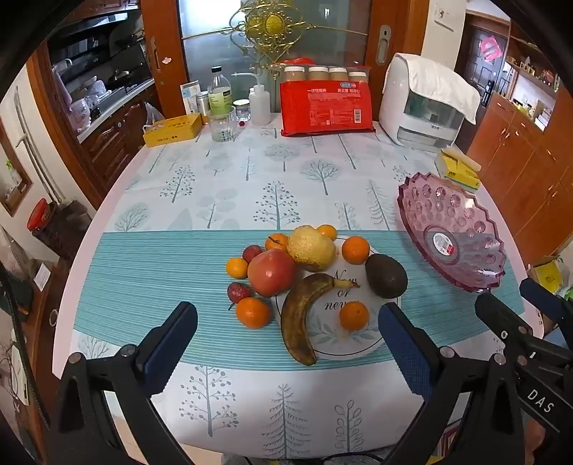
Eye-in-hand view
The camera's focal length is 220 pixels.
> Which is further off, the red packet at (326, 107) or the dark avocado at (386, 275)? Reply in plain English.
Seen from the camera, of the red packet at (326, 107) and the dark avocado at (386, 275) the further one is the red packet.
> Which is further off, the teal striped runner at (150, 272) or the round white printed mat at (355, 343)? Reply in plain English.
Seen from the camera, of the teal striped runner at (150, 272) and the round white printed mat at (355, 343) the further one is the teal striped runner.
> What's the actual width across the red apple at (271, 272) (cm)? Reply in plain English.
To fit around the red apple at (271, 272), the fingers should spread 6.4 cm.
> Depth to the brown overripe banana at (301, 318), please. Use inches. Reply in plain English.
The distance between the lens and the brown overripe banana at (301, 318) is 10.5 in.
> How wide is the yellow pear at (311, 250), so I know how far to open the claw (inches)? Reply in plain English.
In reality, the yellow pear at (311, 250) is 2.7 in wide.
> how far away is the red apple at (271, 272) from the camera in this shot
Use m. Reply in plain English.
Looking through the camera, the red apple at (271, 272) is about 0.272 m away.
